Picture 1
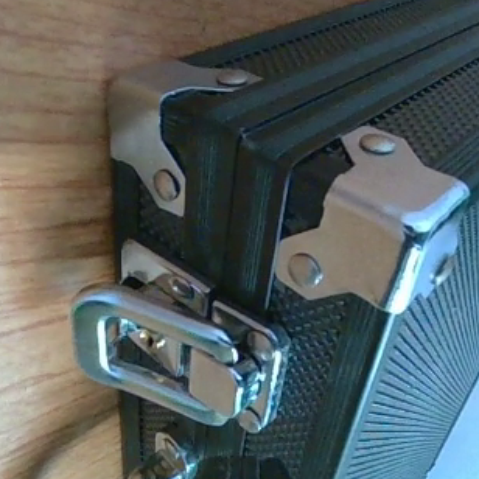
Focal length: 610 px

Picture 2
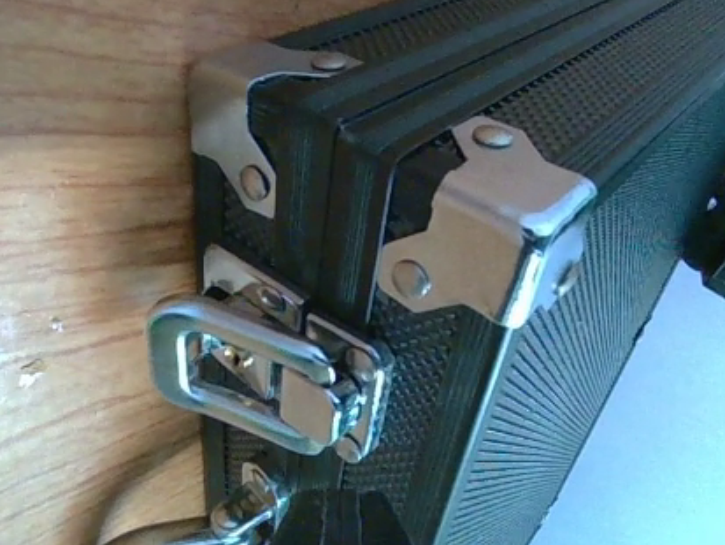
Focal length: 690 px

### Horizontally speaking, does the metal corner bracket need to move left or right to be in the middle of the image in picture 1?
left

